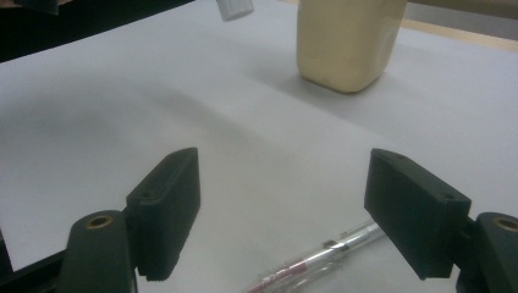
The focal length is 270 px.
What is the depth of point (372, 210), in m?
0.098
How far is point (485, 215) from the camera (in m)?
0.064
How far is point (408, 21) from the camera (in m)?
0.463
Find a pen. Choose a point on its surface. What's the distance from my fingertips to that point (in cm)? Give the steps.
Where the fingertips would meet: pixel (279, 162), depth ~ 11.2 cm
Pen: pixel (317, 263), depth ~ 15.3 cm
Ahead = object depth - fingertip depth = 15.3 - 11.2 = 4.1 cm
Right of the fingertips ~ 2.5 cm
Down from the fingertips ~ 6.1 cm
Total distance = sqrt(ahead**2 + right**2 + down**2) = sqrt(4.1**2 + 2.5**2 + 6.1**2) = 7.8 cm
